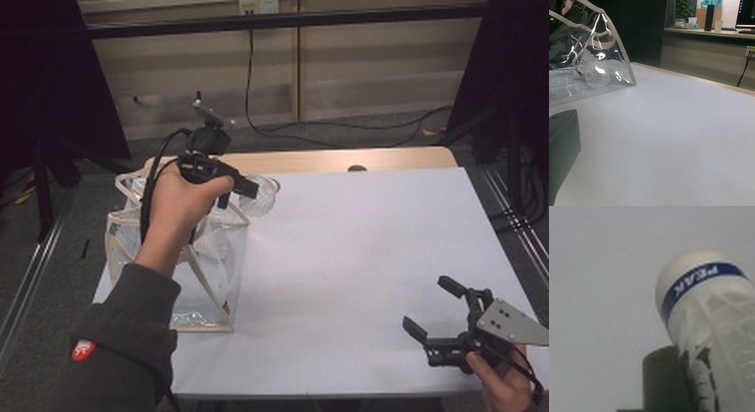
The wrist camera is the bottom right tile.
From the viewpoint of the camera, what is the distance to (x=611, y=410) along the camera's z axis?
0.320 metres

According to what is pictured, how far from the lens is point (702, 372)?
94 mm

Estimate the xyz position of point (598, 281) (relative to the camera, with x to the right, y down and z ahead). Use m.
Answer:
(-0.041, -0.021, 0.358)

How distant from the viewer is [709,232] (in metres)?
0.416

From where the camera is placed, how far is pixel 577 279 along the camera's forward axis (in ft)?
1.157

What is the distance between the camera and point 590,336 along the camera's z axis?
0.338 meters

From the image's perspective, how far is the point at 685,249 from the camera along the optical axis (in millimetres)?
399

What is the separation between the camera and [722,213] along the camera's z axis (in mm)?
430

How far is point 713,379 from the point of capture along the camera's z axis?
0.092 meters

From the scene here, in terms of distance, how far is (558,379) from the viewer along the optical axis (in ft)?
1.042

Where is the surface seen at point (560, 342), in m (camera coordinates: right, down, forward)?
(-0.066, 0.025, 0.328)

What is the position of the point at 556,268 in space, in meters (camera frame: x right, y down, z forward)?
(-0.072, -0.030, 0.350)

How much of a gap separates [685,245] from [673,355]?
29.7cm
